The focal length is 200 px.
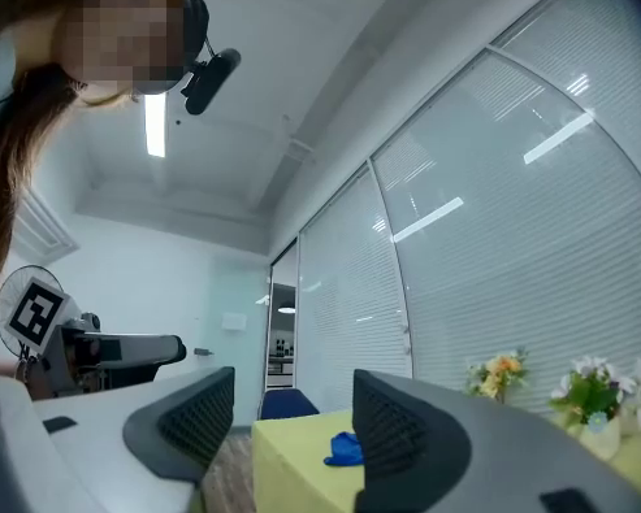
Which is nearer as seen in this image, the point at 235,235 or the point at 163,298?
the point at 163,298

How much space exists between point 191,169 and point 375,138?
7.860 ft

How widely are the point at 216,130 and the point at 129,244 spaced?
1798mm

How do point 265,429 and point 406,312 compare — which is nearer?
point 265,429

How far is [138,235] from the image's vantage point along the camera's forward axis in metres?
1.899

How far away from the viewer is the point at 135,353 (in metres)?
0.120

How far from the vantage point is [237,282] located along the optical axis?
2.417m

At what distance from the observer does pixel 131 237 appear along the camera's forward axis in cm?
184.0

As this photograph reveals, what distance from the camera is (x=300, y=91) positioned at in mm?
1683

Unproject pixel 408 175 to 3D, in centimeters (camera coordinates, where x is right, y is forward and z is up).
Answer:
(49.2, 103.6, 44.5)

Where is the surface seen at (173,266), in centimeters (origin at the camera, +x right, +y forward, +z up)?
(-181.0, 202.3, -10.1)

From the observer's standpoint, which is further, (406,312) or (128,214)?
(128,214)

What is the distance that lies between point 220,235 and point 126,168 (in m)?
1.783

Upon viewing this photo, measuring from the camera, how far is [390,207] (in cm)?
111.1

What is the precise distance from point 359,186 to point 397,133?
44.3 cm

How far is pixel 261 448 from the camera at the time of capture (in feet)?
1.335

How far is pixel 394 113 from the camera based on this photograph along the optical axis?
1206 mm

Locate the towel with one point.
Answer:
(343, 447)
